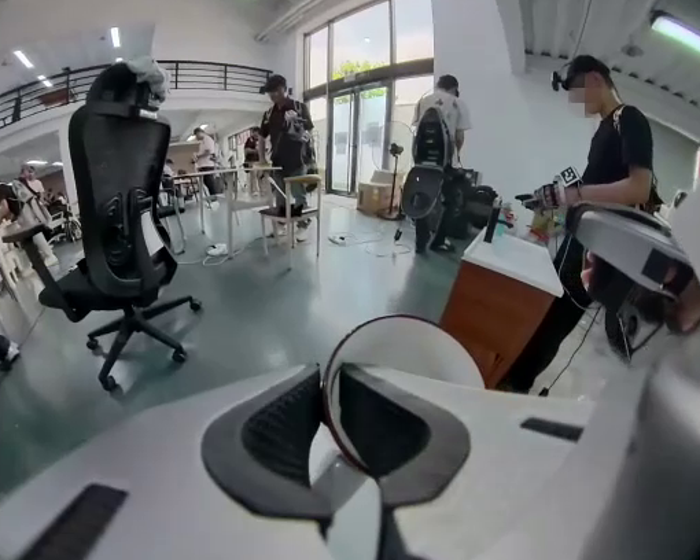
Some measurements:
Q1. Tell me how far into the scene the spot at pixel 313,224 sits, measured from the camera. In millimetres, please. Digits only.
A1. 2626

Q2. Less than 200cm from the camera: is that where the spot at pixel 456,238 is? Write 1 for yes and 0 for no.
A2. 0

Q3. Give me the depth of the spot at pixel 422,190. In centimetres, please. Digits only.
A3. 169.0

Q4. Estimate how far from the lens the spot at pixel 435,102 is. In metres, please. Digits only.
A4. 1.300

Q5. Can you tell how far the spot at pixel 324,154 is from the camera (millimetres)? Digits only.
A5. 4689

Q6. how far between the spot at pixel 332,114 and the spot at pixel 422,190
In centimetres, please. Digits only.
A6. 414.1

